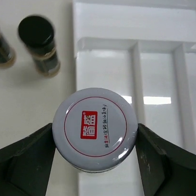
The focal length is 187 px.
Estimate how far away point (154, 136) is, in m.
0.113
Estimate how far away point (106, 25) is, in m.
0.337
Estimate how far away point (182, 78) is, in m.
0.319
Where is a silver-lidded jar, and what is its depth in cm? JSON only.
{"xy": [94, 119], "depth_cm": 13.6}
